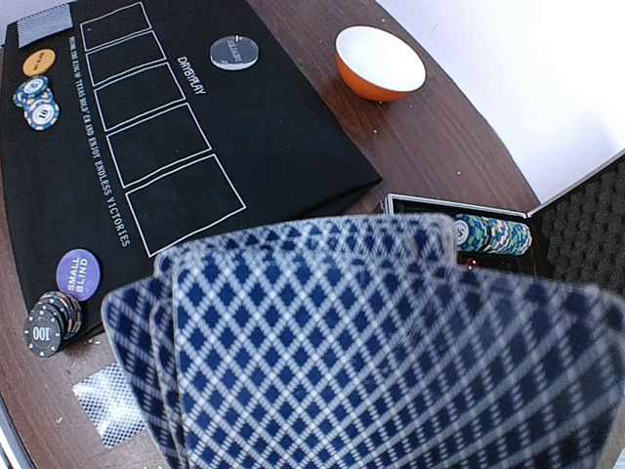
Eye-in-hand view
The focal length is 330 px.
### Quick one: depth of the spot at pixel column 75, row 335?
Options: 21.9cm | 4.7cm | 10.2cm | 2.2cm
21.9cm

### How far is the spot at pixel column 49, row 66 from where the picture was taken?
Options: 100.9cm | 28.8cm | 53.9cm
28.8cm

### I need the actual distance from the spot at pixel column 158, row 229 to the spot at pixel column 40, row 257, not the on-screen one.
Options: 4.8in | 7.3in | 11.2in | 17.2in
4.8in

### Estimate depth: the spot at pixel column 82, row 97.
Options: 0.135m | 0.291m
0.291m

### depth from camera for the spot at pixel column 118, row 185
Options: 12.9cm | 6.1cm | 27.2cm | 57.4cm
27.2cm

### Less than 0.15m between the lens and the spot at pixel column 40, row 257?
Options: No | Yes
No

